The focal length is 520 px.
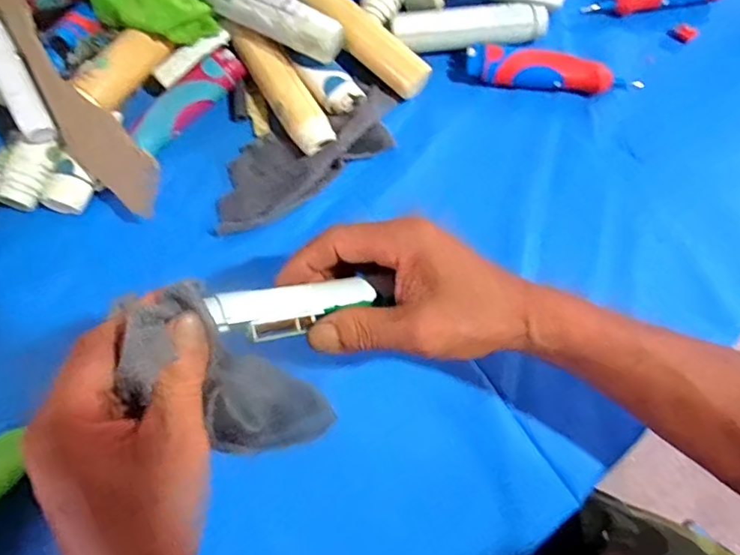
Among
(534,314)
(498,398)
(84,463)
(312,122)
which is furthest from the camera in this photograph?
(312,122)

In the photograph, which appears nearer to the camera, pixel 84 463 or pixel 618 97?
pixel 84 463

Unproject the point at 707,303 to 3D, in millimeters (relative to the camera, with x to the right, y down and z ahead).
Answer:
(263, 20, 397)

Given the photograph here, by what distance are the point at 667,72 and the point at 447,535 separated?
17.25 inches

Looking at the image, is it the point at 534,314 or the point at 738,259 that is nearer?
the point at 534,314

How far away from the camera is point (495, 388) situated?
384mm

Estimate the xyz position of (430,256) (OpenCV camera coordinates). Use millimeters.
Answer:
(33, -11, 276)

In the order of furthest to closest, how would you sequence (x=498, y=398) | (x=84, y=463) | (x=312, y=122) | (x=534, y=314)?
(x=312, y=122) > (x=498, y=398) > (x=534, y=314) > (x=84, y=463)

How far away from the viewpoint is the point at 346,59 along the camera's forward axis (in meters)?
0.460

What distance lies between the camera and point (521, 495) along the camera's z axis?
369 millimetres

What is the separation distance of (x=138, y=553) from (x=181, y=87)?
0.392 metres

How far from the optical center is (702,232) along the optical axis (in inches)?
16.85

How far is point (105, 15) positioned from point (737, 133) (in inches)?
21.52

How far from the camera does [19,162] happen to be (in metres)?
0.429

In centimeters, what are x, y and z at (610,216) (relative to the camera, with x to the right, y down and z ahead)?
(20.0, -5.1, 42.5)

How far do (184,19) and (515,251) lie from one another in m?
0.326

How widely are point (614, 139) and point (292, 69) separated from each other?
28.5 cm

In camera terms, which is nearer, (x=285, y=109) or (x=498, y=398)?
(x=498, y=398)

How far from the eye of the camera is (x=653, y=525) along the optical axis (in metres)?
0.453

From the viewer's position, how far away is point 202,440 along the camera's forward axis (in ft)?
0.785

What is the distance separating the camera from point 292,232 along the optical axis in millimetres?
439

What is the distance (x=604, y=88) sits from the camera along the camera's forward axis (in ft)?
1.475

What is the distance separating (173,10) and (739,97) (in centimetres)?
48.8
